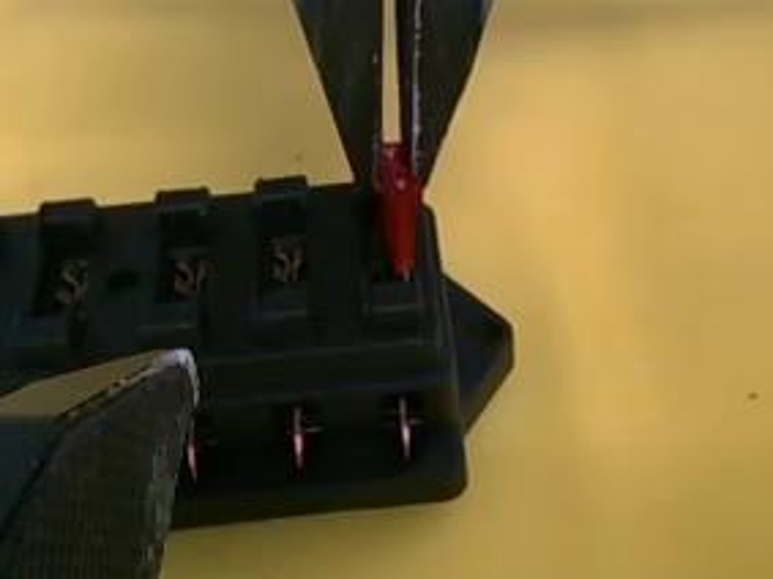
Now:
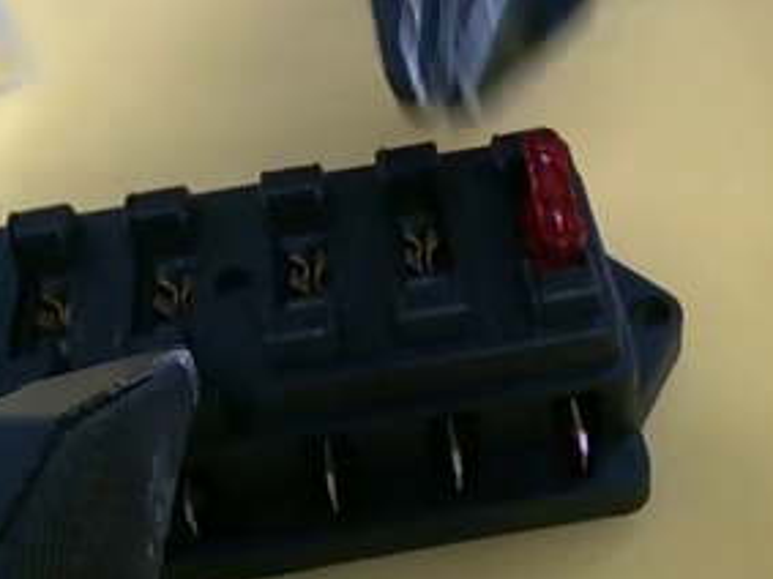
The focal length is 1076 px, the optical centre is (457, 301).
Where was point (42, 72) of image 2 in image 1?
out of view
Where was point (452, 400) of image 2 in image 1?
[288, 391]
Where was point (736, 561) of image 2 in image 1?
[535, 542]
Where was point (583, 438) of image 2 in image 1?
[406, 431]
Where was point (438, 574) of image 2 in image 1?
[278, 547]
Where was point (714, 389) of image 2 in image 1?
[535, 397]
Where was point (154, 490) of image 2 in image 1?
on the gripper
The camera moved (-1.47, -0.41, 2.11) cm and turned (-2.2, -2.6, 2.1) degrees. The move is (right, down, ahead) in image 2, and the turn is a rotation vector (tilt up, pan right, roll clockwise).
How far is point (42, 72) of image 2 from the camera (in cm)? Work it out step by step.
Same point in image 1: out of view, so can't triangulate
Depth: about 19.7 cm
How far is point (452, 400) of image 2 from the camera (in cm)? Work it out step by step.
Same point in image 1: (288, 391)
Lens distortion: small
Corrected for the turn = (288, 391) rotated by (2.2, 2.6, -2.1) degrees = (341, 354)
Shift in x = 341 - 452 = -111 px
Pixels from centre = 341 - 457 = -116 px
Depth = (focal length * move right - pixels from centre * move ahead) / shift = (1076 * (-1.47) - (-116) * 2.11) / (-111) = (-1581.72 - (-244.76)) / (-111) = -1336.96 / (-111) = 12.0 cm
